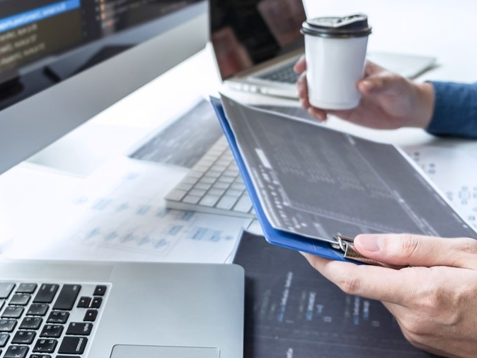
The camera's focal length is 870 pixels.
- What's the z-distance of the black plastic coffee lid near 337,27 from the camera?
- ~914 millimeters
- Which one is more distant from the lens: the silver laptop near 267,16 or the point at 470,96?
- The silver laptop near 267,16
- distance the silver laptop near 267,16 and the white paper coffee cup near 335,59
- ~400 millimeters
